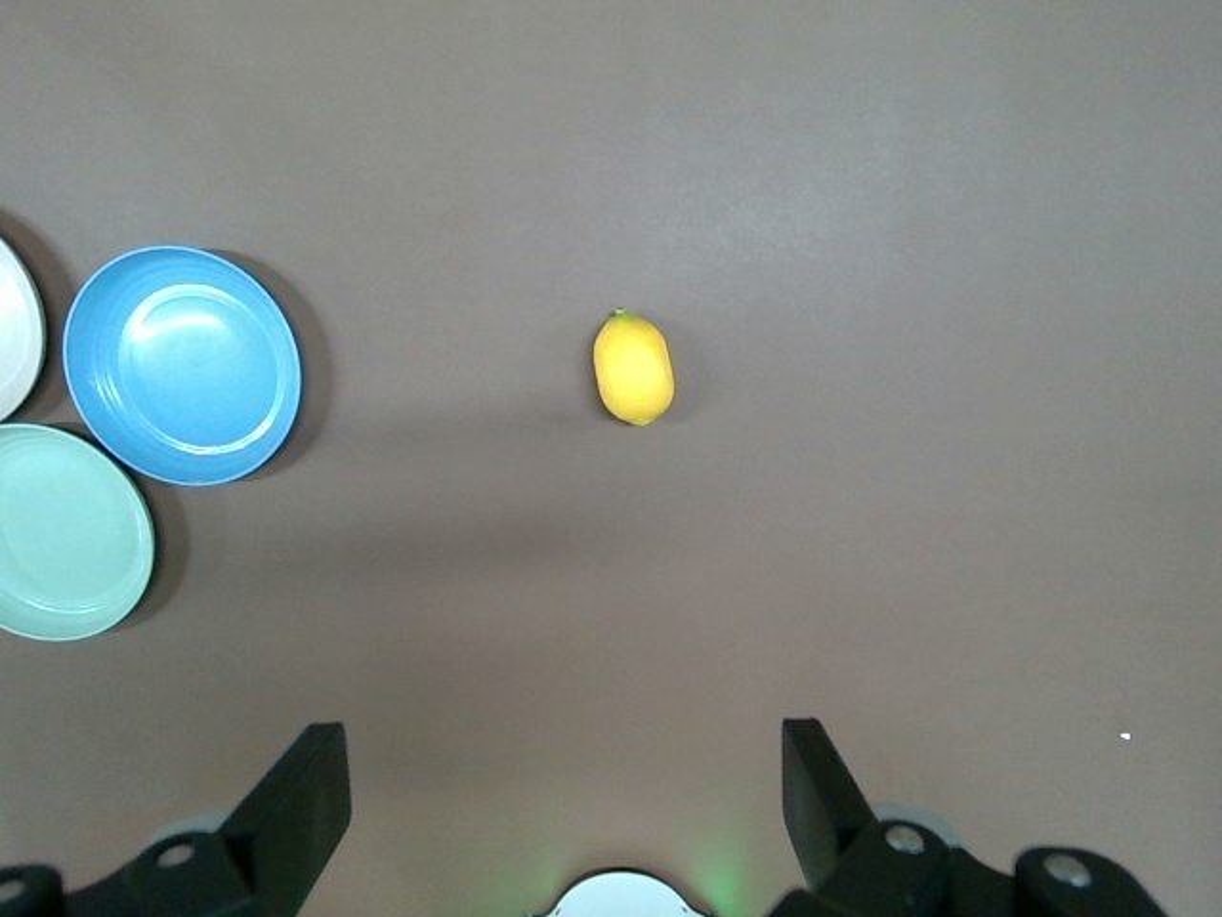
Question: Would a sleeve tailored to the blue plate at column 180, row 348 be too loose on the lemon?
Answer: Yes.

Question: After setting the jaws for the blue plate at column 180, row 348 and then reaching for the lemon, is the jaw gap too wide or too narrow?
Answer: Too wide.

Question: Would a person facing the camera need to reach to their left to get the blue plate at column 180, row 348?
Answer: No.

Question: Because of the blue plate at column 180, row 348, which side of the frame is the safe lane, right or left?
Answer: Right.

